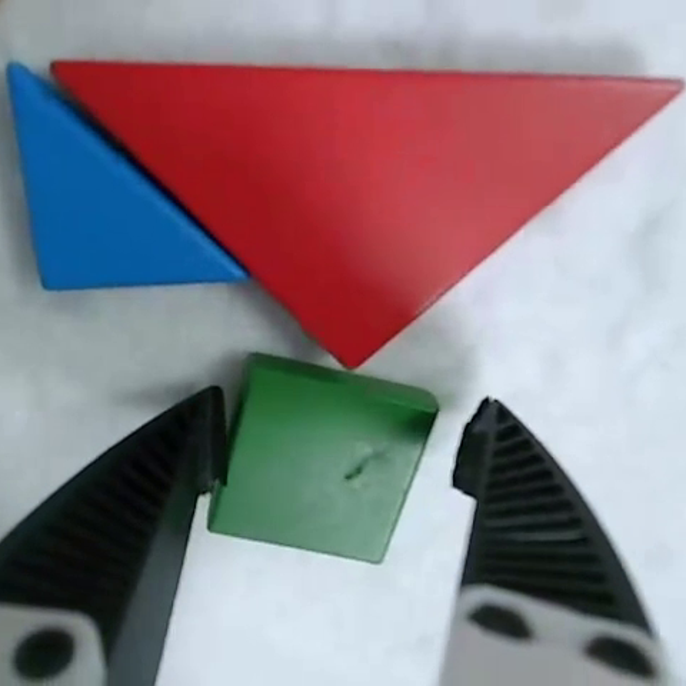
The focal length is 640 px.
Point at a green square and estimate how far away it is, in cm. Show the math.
Position in the image: (320, 479)
Opposite edges: (232, 441), (412, 481)
Span in the image = √((412 - 232)² + (481 - 441)²) = 184 px
Physical span ≈ 3.5 cm
Depth = focal length · physical span / span in the image = 640 · 3.5 / 184 = 12.2 cm
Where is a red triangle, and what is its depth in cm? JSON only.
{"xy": [370, 187], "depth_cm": 10.4}
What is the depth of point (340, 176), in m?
0.103
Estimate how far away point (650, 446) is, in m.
0.133
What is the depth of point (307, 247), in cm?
10.6
